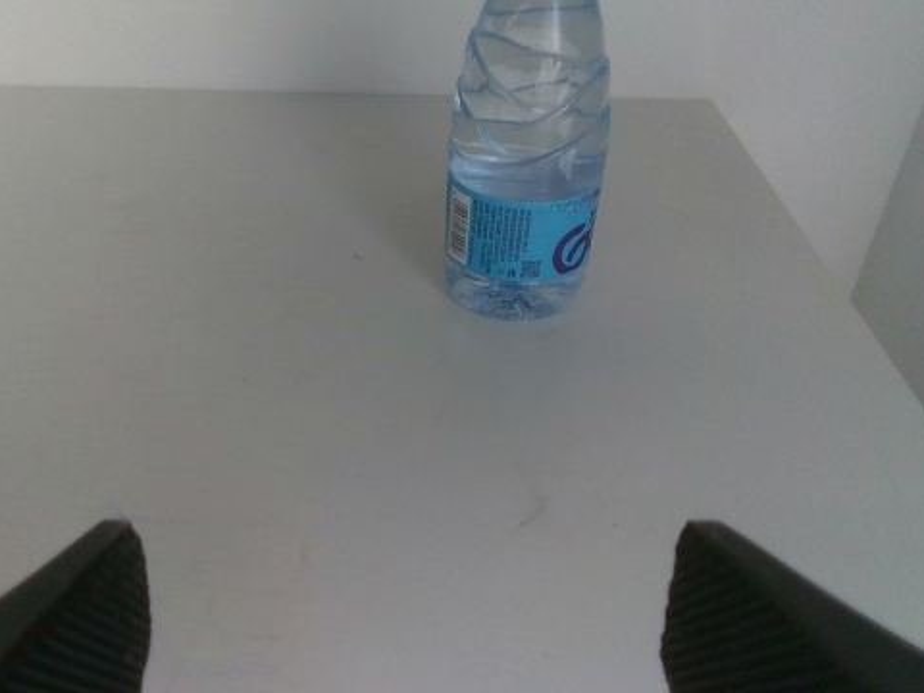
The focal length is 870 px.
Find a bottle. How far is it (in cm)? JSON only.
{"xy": [530, 116], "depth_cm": 33.3}
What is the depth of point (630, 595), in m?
0.28
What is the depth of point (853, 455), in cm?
32.6
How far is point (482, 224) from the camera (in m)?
0.36
